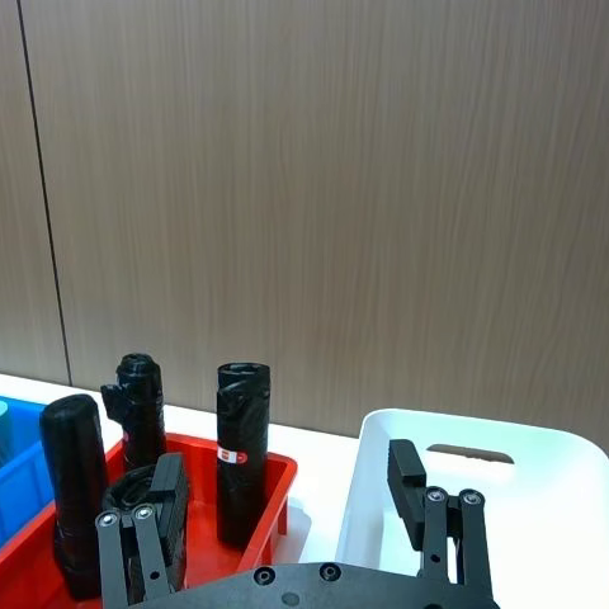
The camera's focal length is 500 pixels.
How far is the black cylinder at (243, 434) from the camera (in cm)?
44.8
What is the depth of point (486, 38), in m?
0.446
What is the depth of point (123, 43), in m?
0.563
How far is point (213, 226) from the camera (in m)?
0.597
